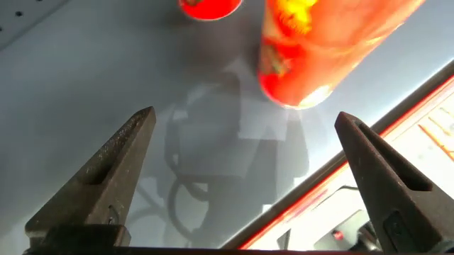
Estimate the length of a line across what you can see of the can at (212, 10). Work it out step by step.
Physical size ≈ 5.0 cm
Endpoints: (182, 10), (235, 10)
Apparent size = 235 - 182 = 53 px
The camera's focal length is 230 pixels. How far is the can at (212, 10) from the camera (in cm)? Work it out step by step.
Depth = focal length · physical size / apparent size = 230 · 5.0 / 53 = 21.7 cm
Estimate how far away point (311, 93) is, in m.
0.165
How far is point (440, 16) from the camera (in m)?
0.213
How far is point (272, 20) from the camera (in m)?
0.119
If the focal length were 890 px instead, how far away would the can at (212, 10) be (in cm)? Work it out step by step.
Depth = focal length · physical size / apparent size = 890 · 5.0 / 53 = 84.0 cm
